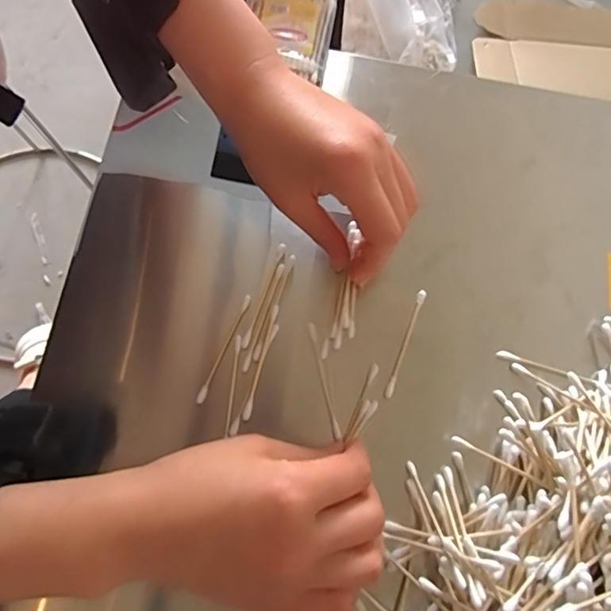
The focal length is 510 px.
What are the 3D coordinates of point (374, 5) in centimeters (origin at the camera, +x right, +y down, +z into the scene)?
(10.9, -47.6, 80.5)

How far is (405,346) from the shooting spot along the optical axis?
320 millimetres

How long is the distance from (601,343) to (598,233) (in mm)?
76

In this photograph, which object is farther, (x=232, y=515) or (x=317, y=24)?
(x=317, y=24)

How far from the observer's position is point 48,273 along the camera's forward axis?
0.808 meters

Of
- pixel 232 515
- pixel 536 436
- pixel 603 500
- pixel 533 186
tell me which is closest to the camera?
pixel 232 515

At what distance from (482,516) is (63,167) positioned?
0.844m

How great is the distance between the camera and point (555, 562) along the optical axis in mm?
247

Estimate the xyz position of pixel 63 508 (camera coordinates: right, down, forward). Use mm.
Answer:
(-106, 89, 223)

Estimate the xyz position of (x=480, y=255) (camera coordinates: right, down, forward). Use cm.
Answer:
(11.7, -3.3, 33.9)

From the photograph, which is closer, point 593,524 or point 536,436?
point 593,524

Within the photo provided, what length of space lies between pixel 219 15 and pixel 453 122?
184 millimetres

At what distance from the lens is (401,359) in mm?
318

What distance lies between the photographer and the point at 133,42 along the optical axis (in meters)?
0.299

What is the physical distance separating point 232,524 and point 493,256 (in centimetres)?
23.4

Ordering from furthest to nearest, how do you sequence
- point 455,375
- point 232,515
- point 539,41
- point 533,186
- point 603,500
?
point 539,41, point 533,186, point 455,375, point 603,500, point 232,515

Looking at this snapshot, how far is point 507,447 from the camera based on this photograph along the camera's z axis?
0.976ft

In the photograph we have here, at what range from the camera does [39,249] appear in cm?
81.8

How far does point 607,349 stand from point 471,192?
0.136 metres

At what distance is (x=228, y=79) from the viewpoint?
27.1 cm

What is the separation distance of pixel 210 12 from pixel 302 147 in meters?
0.087

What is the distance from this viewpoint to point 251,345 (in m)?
0.317

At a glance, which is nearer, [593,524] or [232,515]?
[232,515]
